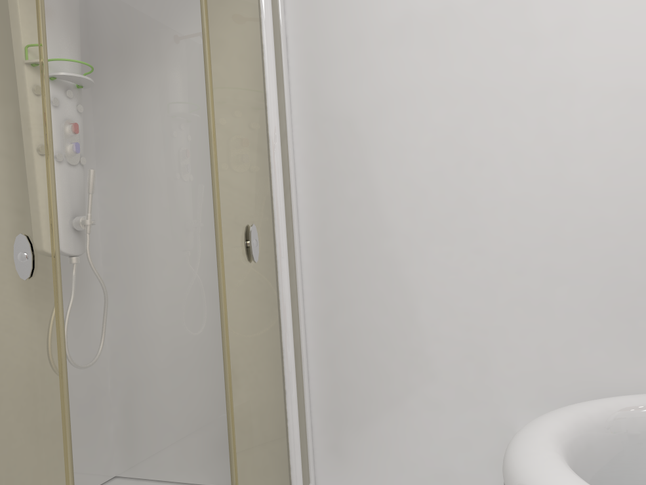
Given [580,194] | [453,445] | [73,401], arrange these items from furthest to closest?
1. [73,401]
2. [453,445]
3. [580,194]

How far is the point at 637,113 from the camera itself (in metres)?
1.66

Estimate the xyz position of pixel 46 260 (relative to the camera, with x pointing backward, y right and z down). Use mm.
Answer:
(-1370, -654, 43)

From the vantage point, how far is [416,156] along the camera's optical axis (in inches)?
73.9

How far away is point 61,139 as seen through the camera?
1906mm

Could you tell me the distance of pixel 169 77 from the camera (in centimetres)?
219

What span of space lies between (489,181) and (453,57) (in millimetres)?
408

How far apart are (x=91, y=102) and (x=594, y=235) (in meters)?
1.90

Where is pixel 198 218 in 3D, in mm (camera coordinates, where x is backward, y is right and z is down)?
(-2152, -462, -90)

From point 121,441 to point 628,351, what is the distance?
1848mm

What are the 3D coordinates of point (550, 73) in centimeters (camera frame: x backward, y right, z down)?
(-173, 68, -50)

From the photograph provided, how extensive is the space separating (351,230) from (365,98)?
0.44 metres

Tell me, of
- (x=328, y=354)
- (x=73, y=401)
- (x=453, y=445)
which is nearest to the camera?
(x=453, y=445)

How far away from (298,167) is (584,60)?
95cm

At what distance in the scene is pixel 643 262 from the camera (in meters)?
1.66

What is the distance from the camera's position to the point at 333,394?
6.53 ft

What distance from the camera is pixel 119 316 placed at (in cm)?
229

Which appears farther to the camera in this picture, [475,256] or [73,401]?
[73,401]

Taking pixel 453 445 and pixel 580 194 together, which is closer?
pixel 580 194

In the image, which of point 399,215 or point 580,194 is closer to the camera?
point 580,194

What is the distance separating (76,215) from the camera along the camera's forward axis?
194 centimetres

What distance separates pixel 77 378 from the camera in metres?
2.15

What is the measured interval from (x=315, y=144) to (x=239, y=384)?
2.83ft
